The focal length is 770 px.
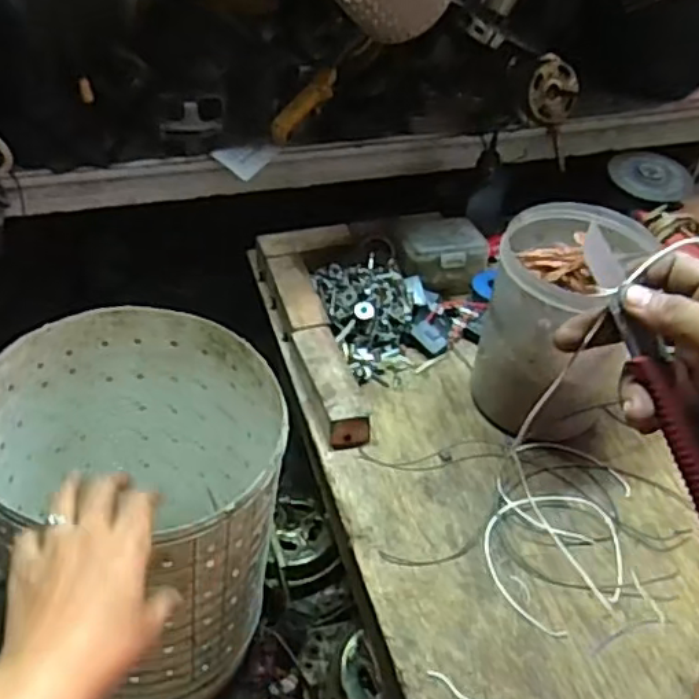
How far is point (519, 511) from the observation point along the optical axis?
0.660m

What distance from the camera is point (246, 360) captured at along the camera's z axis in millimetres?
713

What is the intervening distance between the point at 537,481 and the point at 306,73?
1.673 ft

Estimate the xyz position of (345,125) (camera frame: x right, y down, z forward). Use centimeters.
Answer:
(-0.5, -29.4, 100.6)

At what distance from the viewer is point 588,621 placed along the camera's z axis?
599 millimetres

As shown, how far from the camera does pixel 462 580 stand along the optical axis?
617mm

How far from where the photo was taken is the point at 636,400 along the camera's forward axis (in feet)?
1.190

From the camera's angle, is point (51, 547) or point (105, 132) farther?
point (105, 132)

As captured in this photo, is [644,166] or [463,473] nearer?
[463,473]

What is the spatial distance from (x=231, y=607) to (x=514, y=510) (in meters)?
0.269

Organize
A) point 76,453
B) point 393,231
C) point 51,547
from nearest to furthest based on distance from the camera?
1. point 51,547
2. point 76,453
3. point 393,231

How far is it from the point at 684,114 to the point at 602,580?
2.232ft

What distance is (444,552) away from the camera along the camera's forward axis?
0.633 metres

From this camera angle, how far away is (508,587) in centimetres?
61.4

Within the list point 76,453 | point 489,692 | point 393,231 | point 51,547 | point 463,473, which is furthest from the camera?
point 393,231

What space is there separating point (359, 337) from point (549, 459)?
0.224 meters

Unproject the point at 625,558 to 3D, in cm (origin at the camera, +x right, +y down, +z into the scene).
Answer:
(22.8, 17.3, 63.7)

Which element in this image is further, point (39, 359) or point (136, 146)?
point (136, 146)

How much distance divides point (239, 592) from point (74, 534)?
0.276 meters

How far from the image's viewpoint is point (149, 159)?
86.2cm

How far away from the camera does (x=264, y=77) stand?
88.4 centimetres

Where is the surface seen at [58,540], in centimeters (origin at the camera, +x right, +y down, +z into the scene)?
(-17.0, 11.1, 44.3)

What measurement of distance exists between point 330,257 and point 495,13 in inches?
15.17
